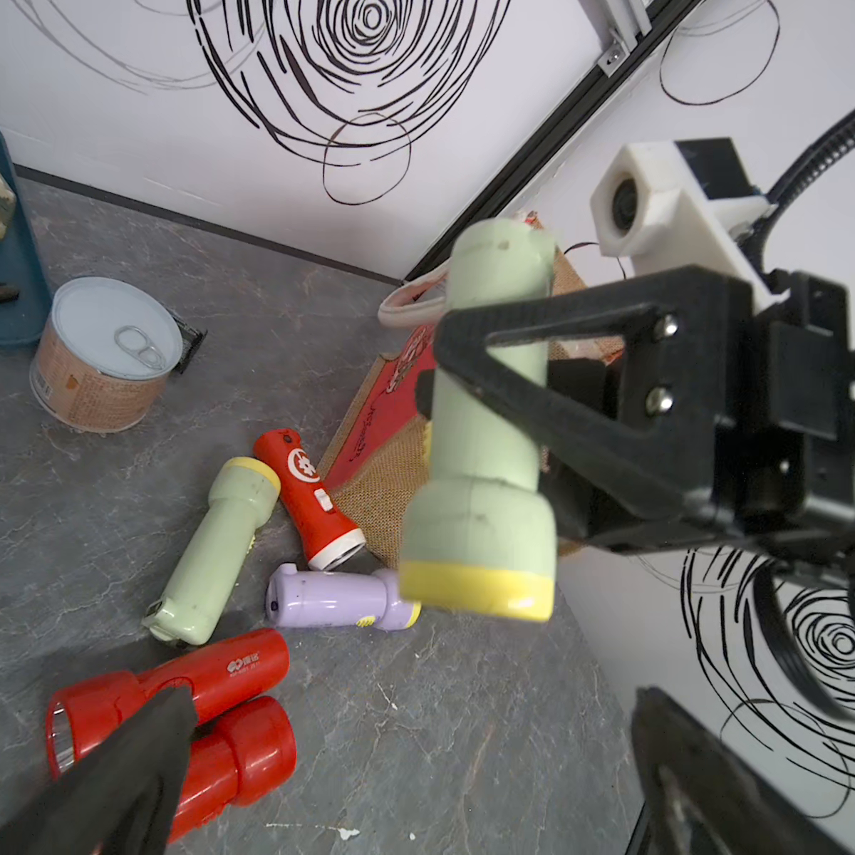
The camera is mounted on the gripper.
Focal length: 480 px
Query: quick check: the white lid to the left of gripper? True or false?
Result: true
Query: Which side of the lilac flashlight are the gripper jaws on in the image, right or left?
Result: right
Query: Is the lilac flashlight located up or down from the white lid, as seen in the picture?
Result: down
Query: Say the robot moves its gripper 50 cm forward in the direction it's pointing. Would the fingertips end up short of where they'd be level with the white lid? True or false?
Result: false
